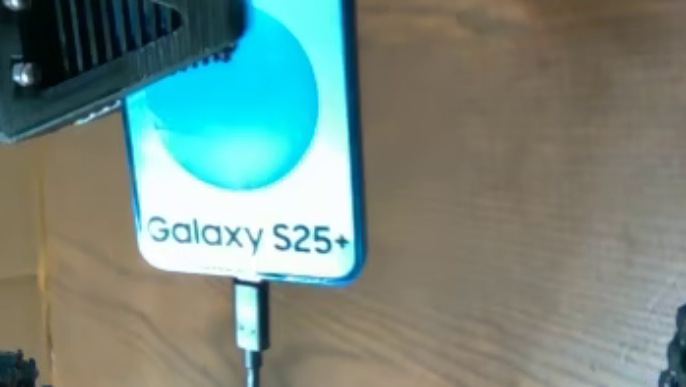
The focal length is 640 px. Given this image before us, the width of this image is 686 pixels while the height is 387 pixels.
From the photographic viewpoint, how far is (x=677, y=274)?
242mm

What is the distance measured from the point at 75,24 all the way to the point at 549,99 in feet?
0.627

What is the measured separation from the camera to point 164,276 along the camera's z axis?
59.7cm

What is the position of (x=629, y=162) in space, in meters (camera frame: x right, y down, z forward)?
(0.111, -0.012, 0.250)

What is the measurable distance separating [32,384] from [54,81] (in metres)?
0.110

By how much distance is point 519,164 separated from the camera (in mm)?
288

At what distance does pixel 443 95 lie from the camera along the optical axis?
0.318 metres

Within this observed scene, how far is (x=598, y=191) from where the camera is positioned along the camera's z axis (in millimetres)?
261

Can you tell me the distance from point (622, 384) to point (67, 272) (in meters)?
0.736

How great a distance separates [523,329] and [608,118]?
0.339 ft

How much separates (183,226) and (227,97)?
4.5 cm

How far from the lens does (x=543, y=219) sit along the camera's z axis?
11.13 inches

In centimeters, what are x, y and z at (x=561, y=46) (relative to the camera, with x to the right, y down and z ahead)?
(9.1, -6.2, 26.6)

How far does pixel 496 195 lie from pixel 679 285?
8.6 centimetres

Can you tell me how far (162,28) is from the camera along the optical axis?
6.75 inches

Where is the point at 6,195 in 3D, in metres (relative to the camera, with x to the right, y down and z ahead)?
(-0.473, 0.003, 0.883)

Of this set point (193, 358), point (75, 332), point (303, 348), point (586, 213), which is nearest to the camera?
point (586, 213)

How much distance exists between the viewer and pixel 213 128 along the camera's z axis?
18.4cm

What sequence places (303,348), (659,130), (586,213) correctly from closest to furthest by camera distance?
(659,130), (586,213), (303,348)

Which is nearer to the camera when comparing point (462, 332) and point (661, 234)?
point (661, 234)

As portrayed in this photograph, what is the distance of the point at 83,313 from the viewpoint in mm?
798

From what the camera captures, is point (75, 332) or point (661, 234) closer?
point (661, 234)

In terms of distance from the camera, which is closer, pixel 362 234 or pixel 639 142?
pixel 362 234
